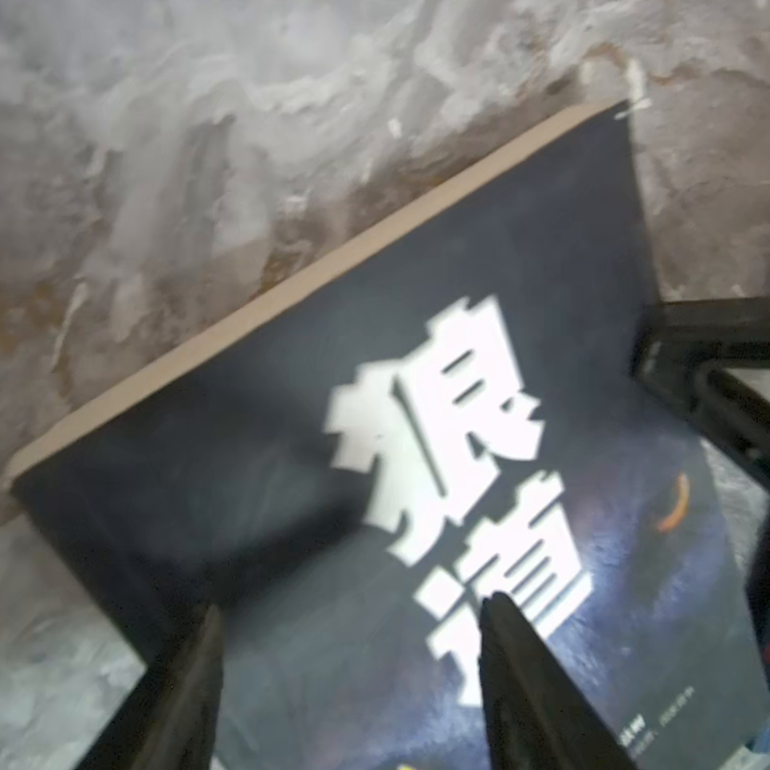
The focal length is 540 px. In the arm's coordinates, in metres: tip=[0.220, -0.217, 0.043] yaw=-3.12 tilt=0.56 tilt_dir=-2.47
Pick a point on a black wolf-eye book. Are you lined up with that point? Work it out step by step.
Black wolf-eye book: at (404, 445)
Spot straight below the gripper: (316, 566)
Offset right in the image ≈ 0.019 m
Offset up in the image ≈ 0.022 m
Image right, in the arm's axes = (cos(yaw), sin(yaw)) = (cos(-3.12), sin(-3.12)) = (-1.000, -0.022)
Image up, in the arm's axes = (-sin(yaw), cos(yaw)) = (0.022, -1.000)
Move = offset right * image right + offset up * image up = 0.019 * (-1.000, -0.022) + 0.022 * (0.022, -1.000) = (-0.019, -0.022) m
Target = tip + move = (0.220, -0.217) + (-0.019, -0.022) = (0.201, -0.239) m
Length of the move = sqrt((-0.019)^2 + (-0.022)^2) = 0.029 m
Lined up (within 0.02 m)? 0.029 >= 0.02, so no
